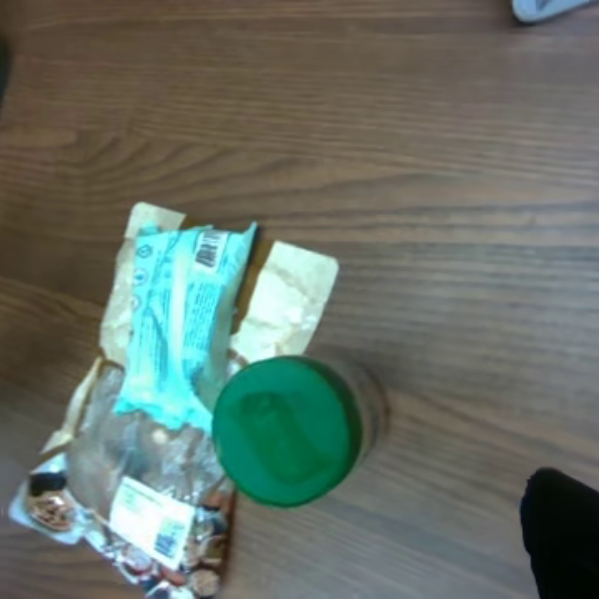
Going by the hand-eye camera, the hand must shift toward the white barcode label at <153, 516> down.
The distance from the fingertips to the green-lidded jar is 142mm.
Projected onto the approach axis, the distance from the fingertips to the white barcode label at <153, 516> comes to 159mm.
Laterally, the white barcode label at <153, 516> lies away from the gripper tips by 65mm to the left.
